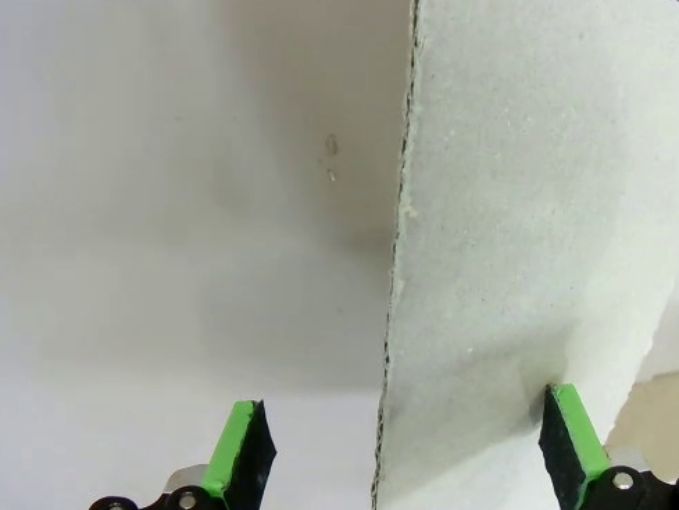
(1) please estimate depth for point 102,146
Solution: 222 millimetres
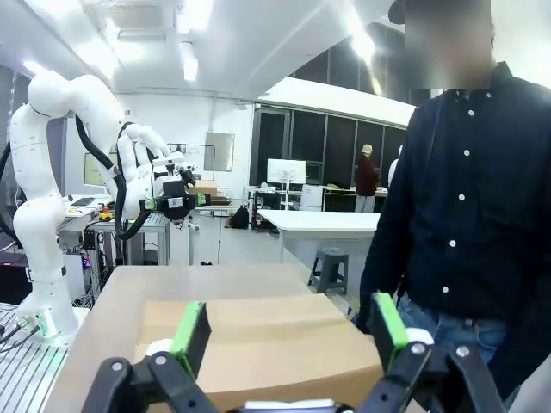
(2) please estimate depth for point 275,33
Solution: 2830 millimetres
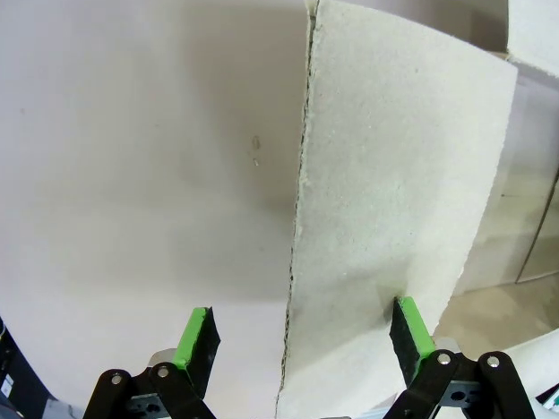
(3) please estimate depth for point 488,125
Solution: 114 millimetres
